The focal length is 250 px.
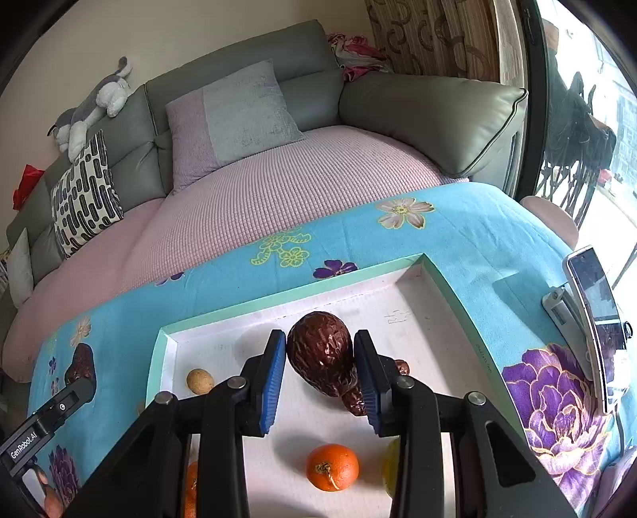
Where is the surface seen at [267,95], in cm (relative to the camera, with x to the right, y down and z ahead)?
(-14.5, -52.2, 56.4)

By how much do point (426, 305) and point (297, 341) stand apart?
15.0 cm

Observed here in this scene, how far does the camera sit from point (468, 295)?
0.666 feet

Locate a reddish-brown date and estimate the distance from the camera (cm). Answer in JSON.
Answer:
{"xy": [320, 352], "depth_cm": 10.5}

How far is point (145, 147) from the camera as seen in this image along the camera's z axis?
68.6 centimetres

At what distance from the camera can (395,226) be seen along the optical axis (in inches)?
11.44

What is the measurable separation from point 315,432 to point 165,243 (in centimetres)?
42.5

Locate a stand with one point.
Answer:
[568, 322]

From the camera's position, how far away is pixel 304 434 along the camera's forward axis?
158 mm

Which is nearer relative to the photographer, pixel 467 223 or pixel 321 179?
pixel 467 223

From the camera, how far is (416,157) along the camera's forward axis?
0.417 meters

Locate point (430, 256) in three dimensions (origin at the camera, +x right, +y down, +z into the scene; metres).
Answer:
(0.124, -0.019, 0.248)

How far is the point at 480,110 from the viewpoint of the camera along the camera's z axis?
0.308m

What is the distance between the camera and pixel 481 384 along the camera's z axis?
0.146 metres

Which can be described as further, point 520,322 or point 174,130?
point 174,130

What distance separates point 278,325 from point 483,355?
0.609 feet

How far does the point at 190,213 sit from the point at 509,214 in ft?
1.891

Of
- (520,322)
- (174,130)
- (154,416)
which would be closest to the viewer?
(154,416)

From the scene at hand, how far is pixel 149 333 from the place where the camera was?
0.862 ft
